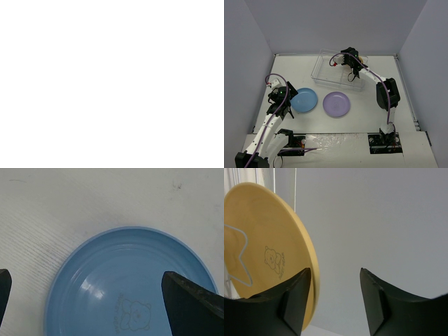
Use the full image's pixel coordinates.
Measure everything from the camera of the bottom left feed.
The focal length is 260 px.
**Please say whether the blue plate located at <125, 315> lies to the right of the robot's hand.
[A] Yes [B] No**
[A]

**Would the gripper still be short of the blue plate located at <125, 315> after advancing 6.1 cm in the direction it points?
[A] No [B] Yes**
[A]

